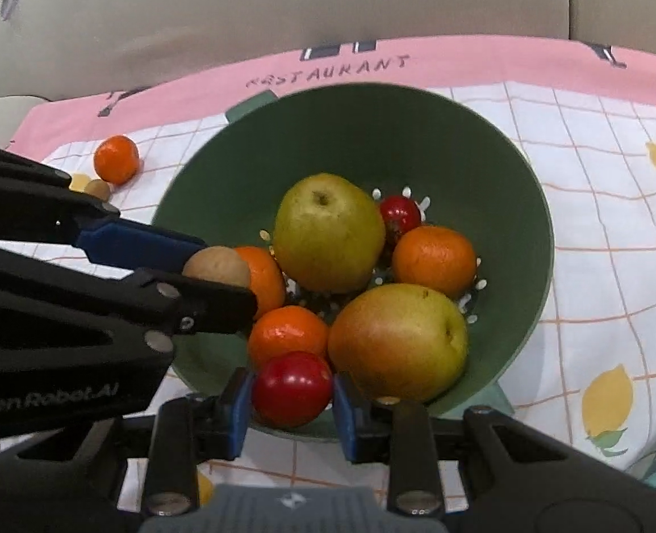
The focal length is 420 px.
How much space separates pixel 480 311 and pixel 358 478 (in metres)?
0.11

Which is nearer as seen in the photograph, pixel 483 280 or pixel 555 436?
pixel 555 436

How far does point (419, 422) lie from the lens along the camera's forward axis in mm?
90

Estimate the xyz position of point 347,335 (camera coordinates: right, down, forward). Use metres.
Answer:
(0.009, 0.032, 0.194)

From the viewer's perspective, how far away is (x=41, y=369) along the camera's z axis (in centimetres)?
5.7

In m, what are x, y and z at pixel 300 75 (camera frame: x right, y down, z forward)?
(-0.025, -0.193, 0.398)

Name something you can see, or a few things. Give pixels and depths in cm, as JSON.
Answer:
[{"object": "red round fruit", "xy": [292, 389], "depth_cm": 13.1}, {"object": "green colander bowl", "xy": [358, 137], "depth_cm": 25.4}, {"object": "tan fruit", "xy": [216, 265], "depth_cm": 15.0}]

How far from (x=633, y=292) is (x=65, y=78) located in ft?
2.37

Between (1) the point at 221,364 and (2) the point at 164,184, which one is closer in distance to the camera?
(1) the point at 221,364

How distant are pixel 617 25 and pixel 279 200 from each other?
0.43 metres

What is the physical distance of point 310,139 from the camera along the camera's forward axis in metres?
0.26

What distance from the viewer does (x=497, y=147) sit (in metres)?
0.20

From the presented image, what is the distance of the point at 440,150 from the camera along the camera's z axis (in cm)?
23.6

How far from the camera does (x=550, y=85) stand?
0.32 metres

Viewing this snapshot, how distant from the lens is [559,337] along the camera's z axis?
210mm

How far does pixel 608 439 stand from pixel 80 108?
2.199 feet

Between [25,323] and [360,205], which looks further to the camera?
[360,205]

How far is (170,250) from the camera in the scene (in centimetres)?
15.1
